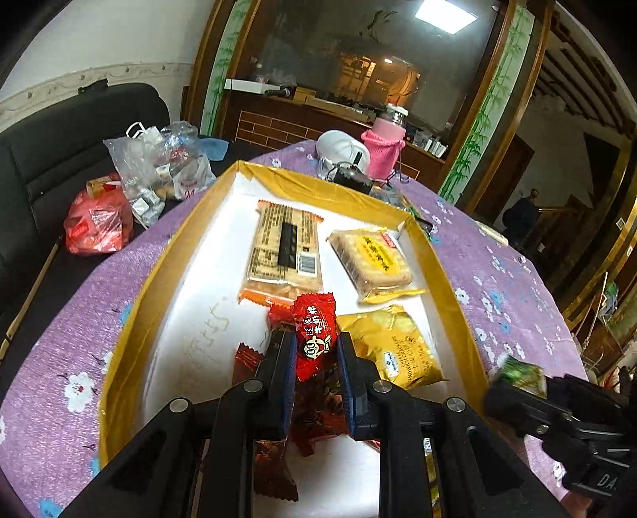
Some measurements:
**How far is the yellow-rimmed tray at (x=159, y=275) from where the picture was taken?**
Roughly 12.4 centimeters from the viewpoint.

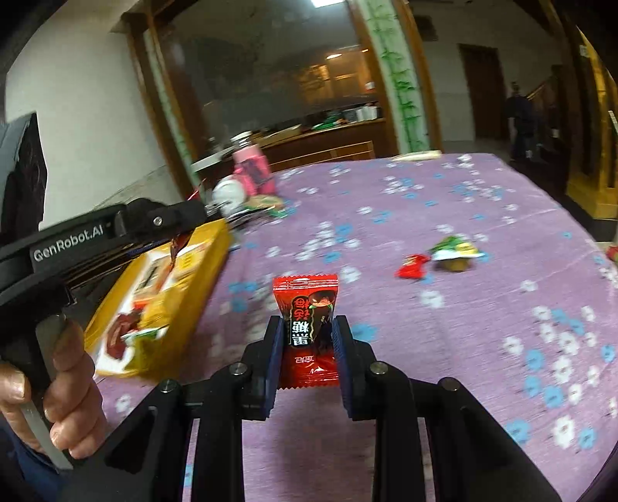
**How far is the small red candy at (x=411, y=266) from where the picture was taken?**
Roughly 24.2 centimeters from the viewpoint.

